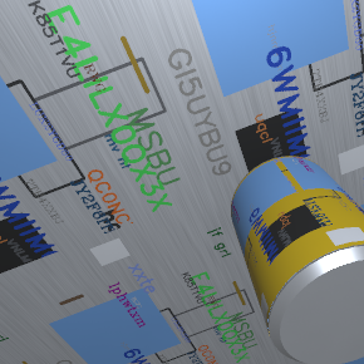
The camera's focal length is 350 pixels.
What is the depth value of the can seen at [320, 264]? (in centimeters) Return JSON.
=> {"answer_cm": 12.9}
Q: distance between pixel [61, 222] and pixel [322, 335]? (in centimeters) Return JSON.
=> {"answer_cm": 17.4}
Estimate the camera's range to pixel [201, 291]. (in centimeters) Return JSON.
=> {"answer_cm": 27.0}
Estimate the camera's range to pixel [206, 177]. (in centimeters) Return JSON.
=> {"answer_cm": 23.0}
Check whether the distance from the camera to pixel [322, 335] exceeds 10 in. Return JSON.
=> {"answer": false}
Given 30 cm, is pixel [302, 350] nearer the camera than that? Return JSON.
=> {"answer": true}
